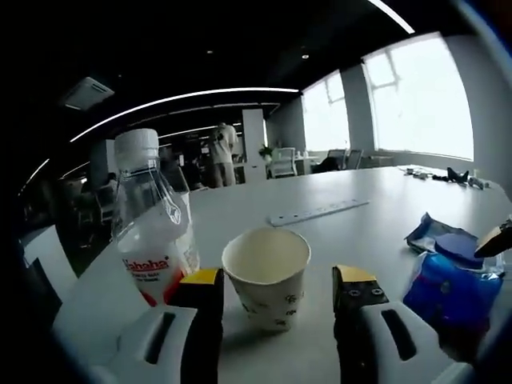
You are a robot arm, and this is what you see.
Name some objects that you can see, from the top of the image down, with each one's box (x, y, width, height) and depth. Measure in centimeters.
1. clear plastic bottle: [112, 129, 87, 177]; 7.4 cm
2. green potted plant: [258, 145, 15, 19]; 353.4 cm
3. white chair: [270, 147, 28, 31]; 321.7 cm
4. white ruler: [268, 199, 102, 28]; 38.2 cm
5. white paper cup: [222, 228, 88, 103]; 13.9 cm

